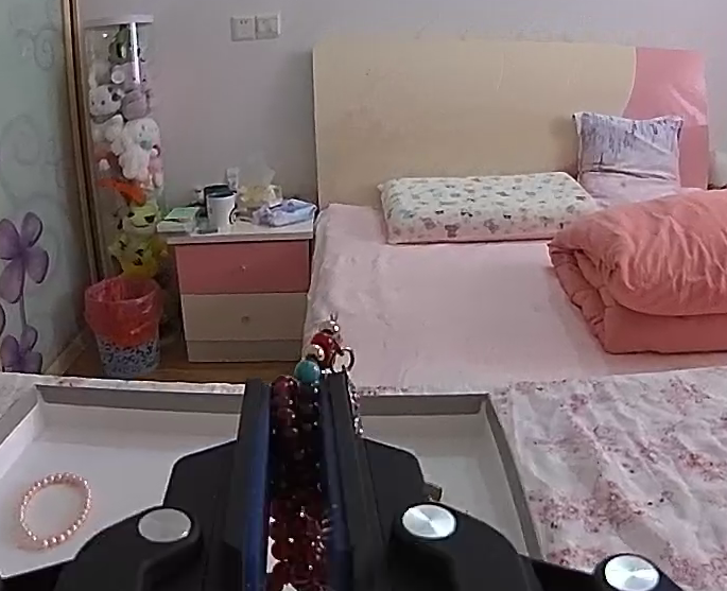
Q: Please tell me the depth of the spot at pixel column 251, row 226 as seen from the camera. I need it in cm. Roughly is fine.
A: 206 centimetres
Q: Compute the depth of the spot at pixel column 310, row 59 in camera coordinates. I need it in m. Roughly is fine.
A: 2.19 metres
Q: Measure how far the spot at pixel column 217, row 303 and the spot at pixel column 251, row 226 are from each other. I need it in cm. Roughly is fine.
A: 28 centimetres
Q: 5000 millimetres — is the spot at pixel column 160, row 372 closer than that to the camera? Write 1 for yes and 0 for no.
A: 1
